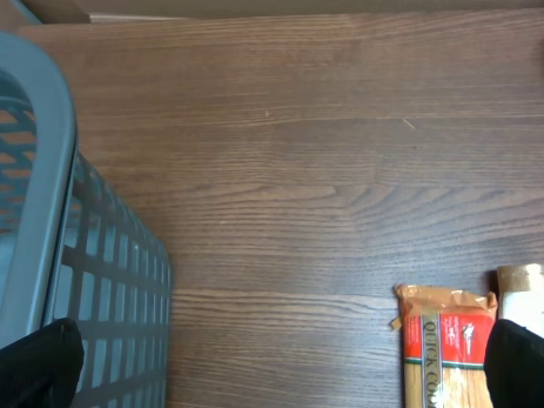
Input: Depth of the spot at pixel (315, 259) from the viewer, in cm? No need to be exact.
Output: About 42 centimeters from the camera.
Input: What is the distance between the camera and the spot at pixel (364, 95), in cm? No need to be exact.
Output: About 48 centimeters from the camera.
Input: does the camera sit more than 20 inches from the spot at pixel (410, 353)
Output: nope
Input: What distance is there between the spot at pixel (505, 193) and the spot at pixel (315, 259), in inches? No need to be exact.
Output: Close to 9 inches.
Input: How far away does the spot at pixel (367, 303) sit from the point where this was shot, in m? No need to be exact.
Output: The camera is 0.40 meters from the spot at pixel (367, 303).
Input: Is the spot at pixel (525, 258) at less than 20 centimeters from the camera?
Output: nope
